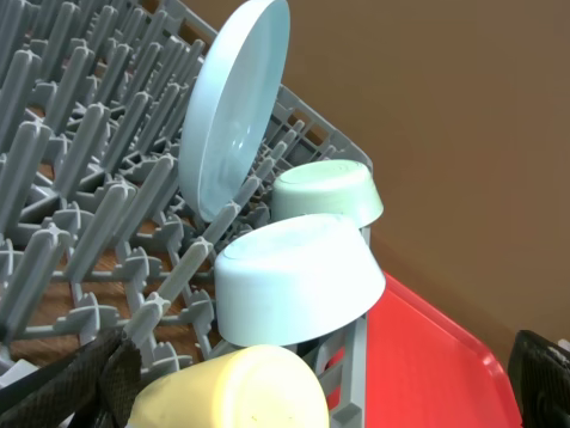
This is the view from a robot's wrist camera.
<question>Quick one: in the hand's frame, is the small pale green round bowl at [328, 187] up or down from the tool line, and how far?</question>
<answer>6.2 centimeters down</answer>
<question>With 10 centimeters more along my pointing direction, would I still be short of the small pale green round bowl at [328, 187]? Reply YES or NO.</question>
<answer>YES</answer>
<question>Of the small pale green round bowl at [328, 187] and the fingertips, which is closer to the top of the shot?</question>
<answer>the small pale green round bowl at [328, 187]</answer>
